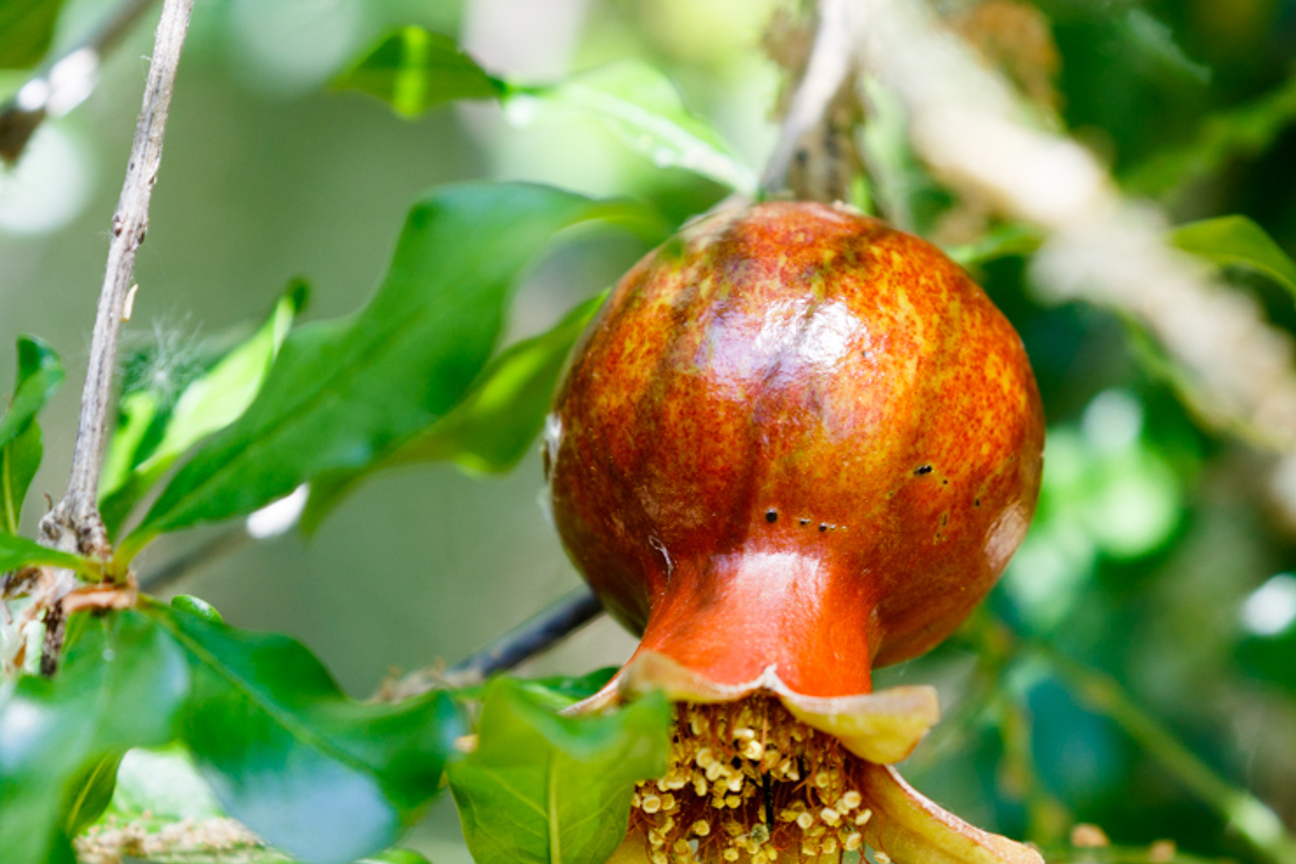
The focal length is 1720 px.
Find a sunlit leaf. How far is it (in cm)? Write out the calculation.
Position in the image: (380, 355)
Edge pixels: (128, 551), (562, 191)
Apparent span = sqrt((562 - 128)**2 + (551 - 191)**2) = 564 px
Actual span ~ 5.9 cm
Distance = focal length * actual span / apparent span = 1720 * 5.9 / 564 = 18.0 cm
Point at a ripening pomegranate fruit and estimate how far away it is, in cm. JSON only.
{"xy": [793, 534], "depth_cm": 16.9}
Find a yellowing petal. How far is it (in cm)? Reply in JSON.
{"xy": [947, 840], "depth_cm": 16.0}
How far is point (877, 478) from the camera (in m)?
0.17
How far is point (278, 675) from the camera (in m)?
0.16
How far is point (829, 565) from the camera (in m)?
0.17
